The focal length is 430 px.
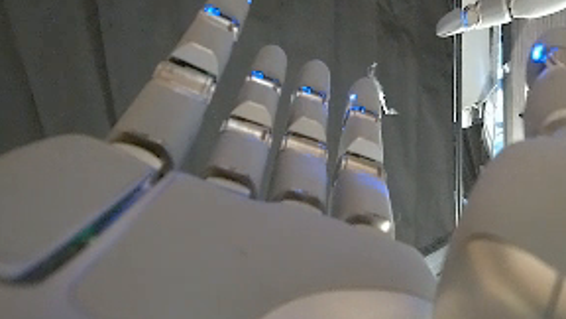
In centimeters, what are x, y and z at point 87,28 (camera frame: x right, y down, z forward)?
(-26.6, -17.5, 67.7)

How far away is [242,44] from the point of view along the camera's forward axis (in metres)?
0.78

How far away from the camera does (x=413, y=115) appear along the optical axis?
1017mm

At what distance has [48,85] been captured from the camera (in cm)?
68.3

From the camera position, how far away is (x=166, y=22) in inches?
28.34

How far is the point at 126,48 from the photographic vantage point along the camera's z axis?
710mm

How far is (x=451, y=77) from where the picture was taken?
1.04m

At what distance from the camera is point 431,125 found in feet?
3.47

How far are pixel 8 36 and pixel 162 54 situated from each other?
184 mm

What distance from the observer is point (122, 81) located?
723 mm

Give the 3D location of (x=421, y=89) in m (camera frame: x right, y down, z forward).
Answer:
(0.339, -0.155, 1.006)

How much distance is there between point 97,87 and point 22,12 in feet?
0.41

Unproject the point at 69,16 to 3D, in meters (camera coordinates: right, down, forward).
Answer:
(-0.283, -0.186, 0.663)

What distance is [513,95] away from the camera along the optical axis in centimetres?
214.7
